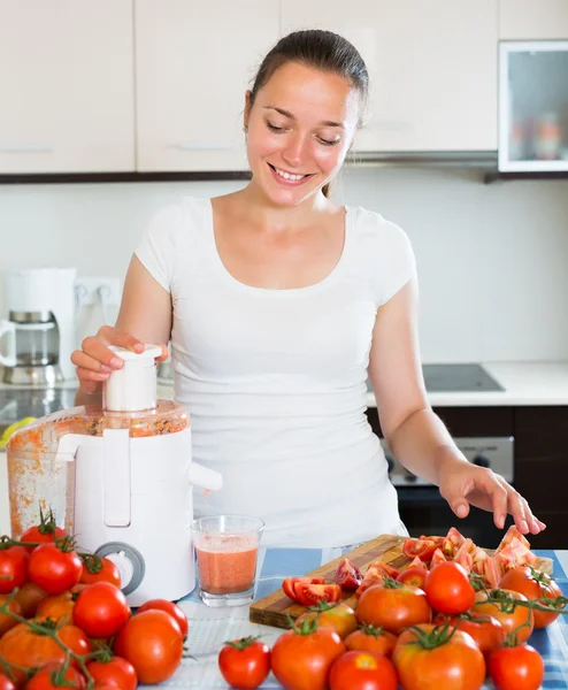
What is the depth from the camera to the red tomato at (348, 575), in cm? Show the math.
Edges: (347, 558), (347, 591)
Physical size across the line of sight ≈ 3.6 cm
Size in pixels = 591 − 558 = 33 px
Focal length ≈ 1000 px
Distance from the camera = focal length × physical size ÷ size in pixels = 1000 × 3.6 ÷ 33 = 109.1 cm
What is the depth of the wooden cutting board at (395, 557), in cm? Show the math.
Edges: (251, 622), (549, 561)
Physical size across the line of sight ≈ 35.4 cm
Size in pixels = √((549 − 251)² + (622 − 561)²) = 304 px
Distance from the camera = focal length × physical size ÷ size in pixels = 1000 × 35.4 ÷ 304 = 116.4 cm
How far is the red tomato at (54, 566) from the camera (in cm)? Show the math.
Edges: (27, 569), (82, 569)
Physical size across the line of sight ≈ 5.1 cm
Size in pixels = 82 − 27 = 55 px
Distance from the camera = focal length × physical size ÷ size in pixels = 1000 × 5.1 ÷ 55 = 92.7 cm
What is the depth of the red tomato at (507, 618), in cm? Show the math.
Edges: (477, 593), (532, 633)
Physical size across the line of sight ≈ 6.4 cm
Size in pixels = √((532 − 477)² + (633 − 593)²) = 68 px
Distance from the camera = focal length × physical size ÷ size in pixels = 1000 × 6.4 ÷ 68 = 94.1 cm
